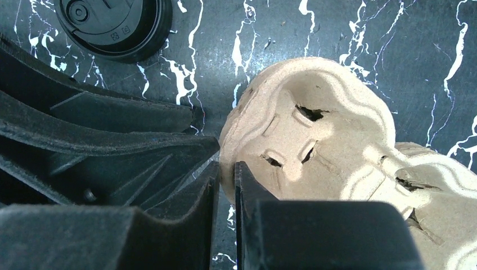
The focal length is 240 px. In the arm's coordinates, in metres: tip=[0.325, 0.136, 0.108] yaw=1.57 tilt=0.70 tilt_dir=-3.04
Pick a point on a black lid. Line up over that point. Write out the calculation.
Black lid: pixel (118, 29)
Spot straight below the gripper: (237, 138)
Gap right in the image ≈ -0.089 m
Gap up in the image ≈ 0.093 m
Image right, in the arm's axes = (cos(yaw), sin(yaw)) = (cos(1.57), sin(1.57)) = (0.001, 1.000)
Image up, in the arm's axes = (-sin(yaw), cos(yaw)) = (-1.000, 0.001)
Move = gap right · image right + gap up · image up = -0.089 · (0.001, 1.000) + 0.093 · (-1.000, 0.001) = (-0.093, -0.089) m
Goal = tip + move = (0.325, 0.136) + (-0.093, -0.089) = (0.232, 0.047) m
Distance to move = √((-0.093)² + (-0.089)²) = 0.129 m
Lined up to begin with (within 0.02 m)? 0.129 ≥ 0.02, so no
